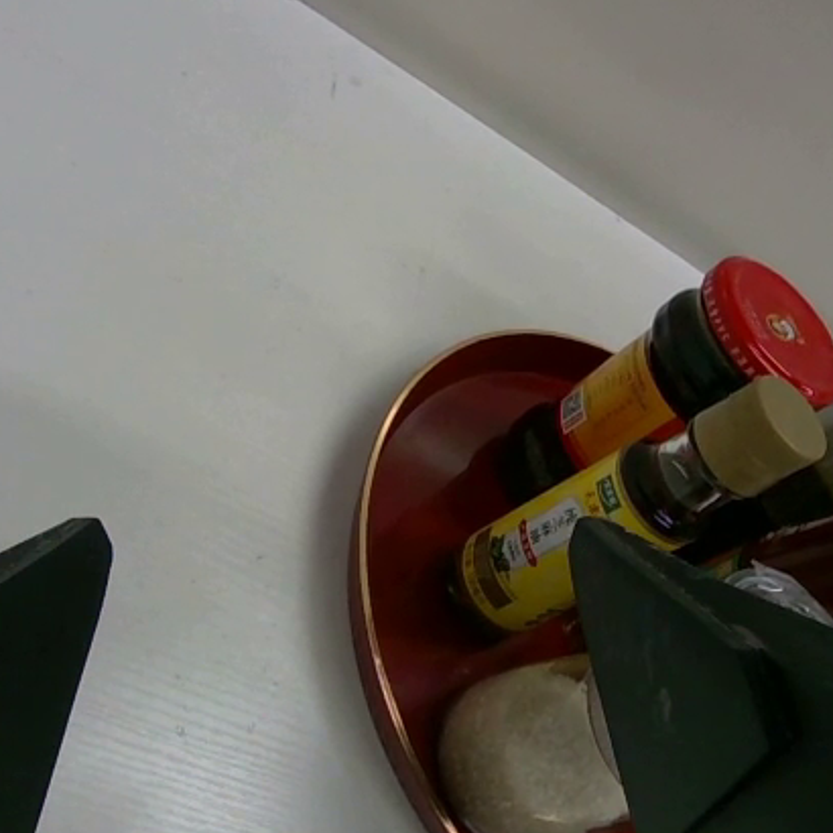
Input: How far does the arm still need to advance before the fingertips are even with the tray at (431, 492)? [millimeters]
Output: Something like 125 mm.
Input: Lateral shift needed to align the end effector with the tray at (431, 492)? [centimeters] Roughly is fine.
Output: Looks like 4 cm right.
